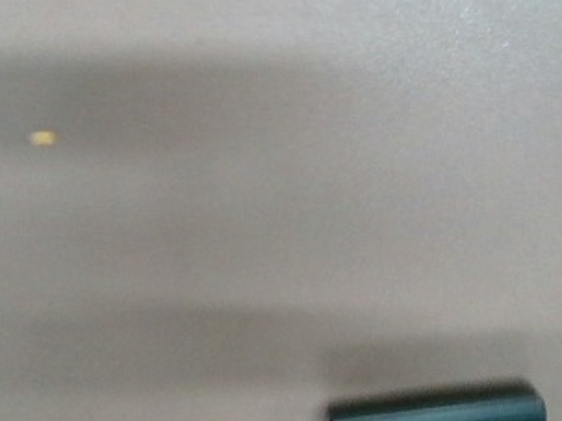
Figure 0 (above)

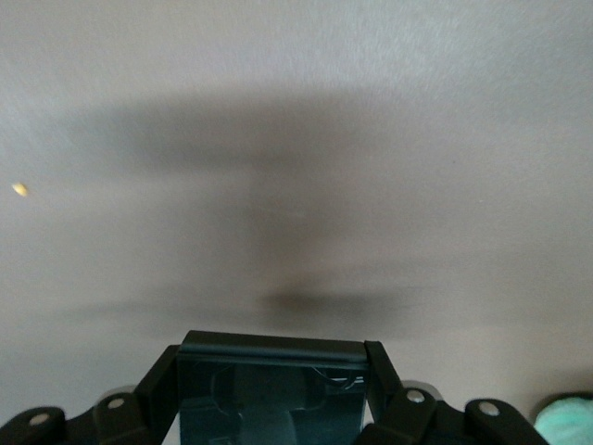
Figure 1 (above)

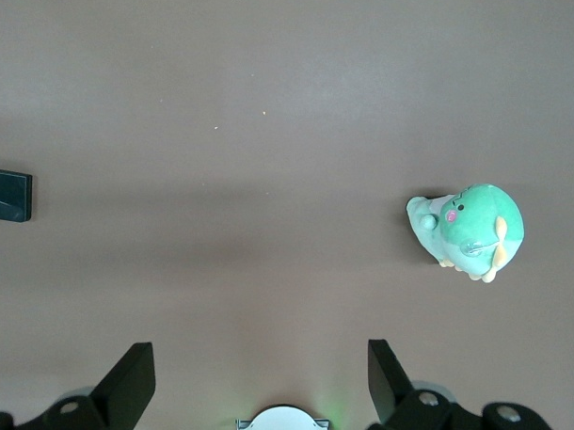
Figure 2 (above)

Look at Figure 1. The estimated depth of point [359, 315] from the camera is 18 cm.
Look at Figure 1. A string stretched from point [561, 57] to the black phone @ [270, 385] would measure 17 cm.
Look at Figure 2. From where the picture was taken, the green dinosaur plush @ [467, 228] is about 47 cm away.
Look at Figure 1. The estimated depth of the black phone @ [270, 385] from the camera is 14 cm.
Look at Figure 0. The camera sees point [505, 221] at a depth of 24 cm.
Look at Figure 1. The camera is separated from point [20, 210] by 17 cm.
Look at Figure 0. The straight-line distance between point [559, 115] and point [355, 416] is 12 cm.
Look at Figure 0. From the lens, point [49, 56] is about 23 cm away.
